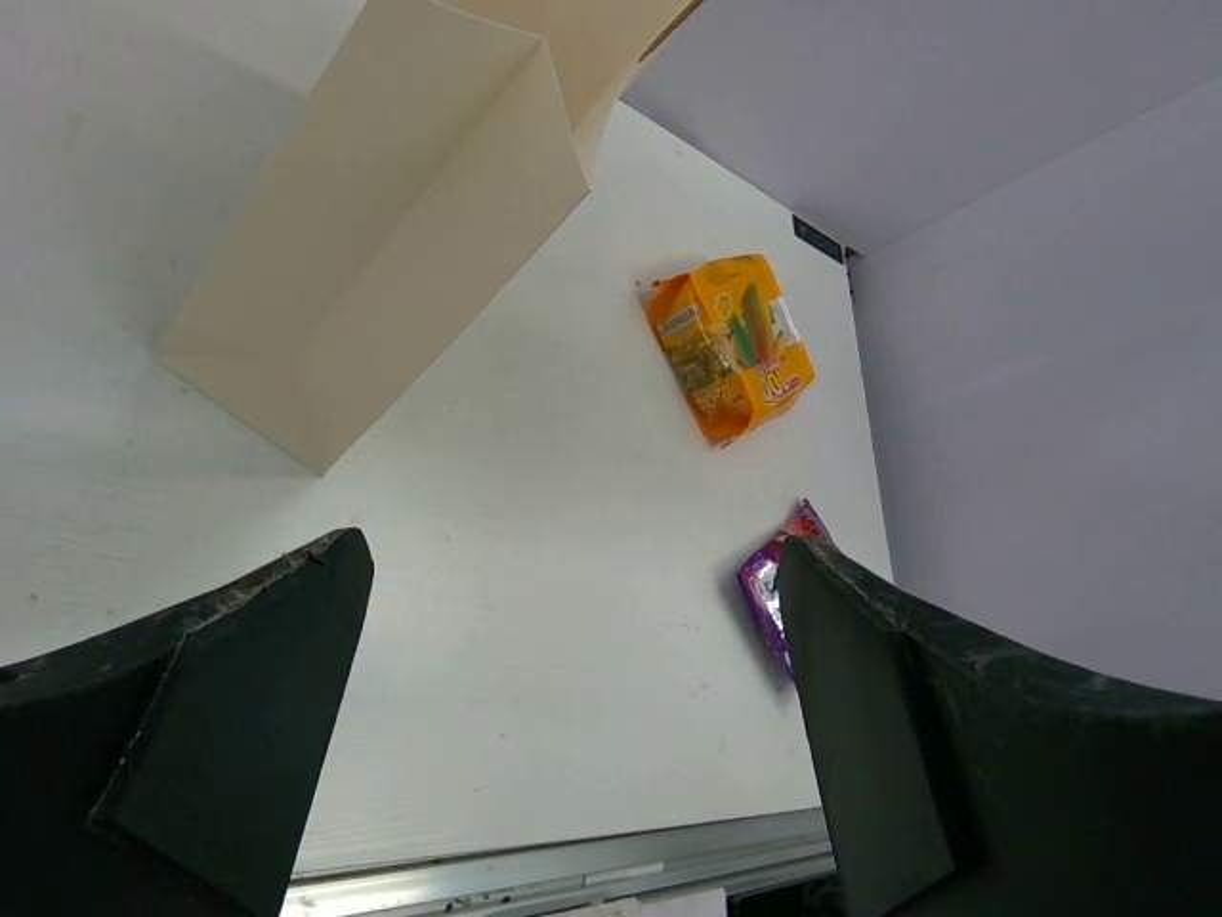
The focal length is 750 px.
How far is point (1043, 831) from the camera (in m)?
0.062
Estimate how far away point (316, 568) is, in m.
0.125
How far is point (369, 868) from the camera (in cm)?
43.3
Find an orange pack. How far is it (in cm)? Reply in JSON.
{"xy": [718, 316], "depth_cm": 69.6}
